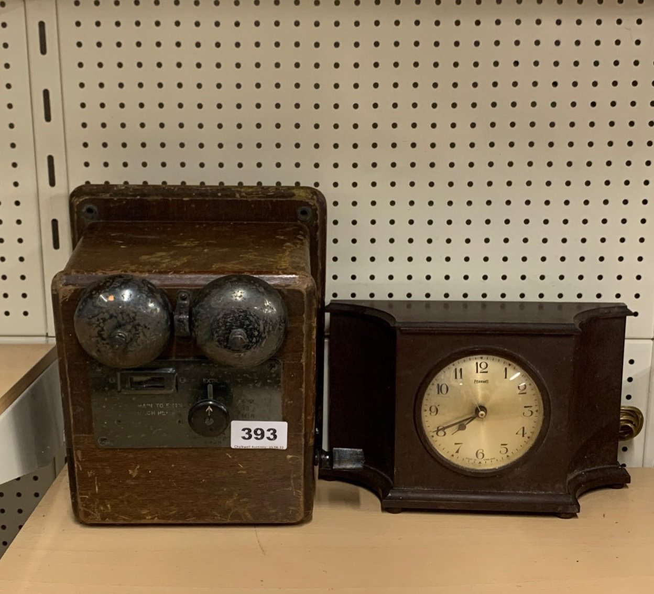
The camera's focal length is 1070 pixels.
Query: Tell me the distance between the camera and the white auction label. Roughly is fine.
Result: 78 cm from the camera.
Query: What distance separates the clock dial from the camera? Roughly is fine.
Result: 82 cm or so.
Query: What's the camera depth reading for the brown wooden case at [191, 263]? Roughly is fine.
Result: 76 cm.
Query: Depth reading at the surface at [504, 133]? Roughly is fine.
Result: Roughly 88 cm.
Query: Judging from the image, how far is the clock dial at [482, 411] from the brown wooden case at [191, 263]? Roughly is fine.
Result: They're about 25 cm apart.
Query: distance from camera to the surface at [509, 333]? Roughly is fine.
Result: It's 81 cm away.
